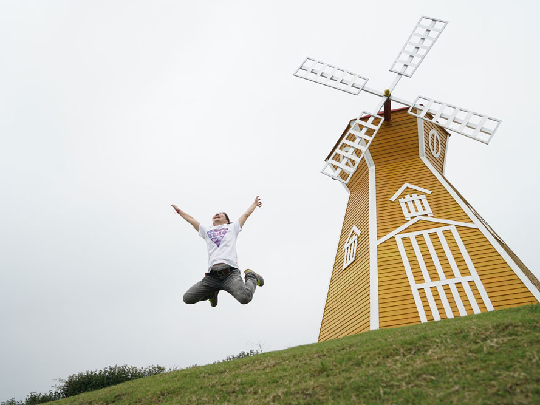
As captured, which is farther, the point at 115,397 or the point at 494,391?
the point at 115,397

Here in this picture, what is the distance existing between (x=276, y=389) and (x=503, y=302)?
22.5 ft

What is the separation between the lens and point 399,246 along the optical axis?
11.7 m

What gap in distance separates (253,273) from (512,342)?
157 inches

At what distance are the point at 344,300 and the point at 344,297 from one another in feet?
0.52

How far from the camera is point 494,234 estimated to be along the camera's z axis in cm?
1232

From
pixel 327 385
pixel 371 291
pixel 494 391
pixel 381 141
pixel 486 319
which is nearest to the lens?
pixel 494 391

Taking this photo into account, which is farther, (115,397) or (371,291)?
(371,291)

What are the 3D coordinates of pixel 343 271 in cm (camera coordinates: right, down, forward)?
(236, 222, 1341)

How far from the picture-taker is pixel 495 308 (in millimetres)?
9732

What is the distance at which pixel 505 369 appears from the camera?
459cm

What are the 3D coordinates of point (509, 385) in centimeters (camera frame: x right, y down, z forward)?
(241, 185, 419)

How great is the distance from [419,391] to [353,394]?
75cm

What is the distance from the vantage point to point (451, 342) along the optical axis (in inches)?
229

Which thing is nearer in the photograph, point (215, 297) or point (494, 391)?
point (494, 391)

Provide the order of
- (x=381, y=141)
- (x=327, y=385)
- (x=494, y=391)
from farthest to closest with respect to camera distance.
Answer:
1. (x=381, y=141)
2. (x=327, y=385)
3. (x=494, y=391)

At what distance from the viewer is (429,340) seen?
20.1 feet

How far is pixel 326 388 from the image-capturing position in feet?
17.1

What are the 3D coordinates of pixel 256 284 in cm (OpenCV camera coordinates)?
(-23, 143, 730)

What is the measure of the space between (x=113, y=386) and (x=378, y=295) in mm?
6557

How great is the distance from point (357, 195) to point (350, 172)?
92 cm

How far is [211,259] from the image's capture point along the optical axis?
7069mm

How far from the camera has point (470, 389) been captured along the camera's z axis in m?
4.32
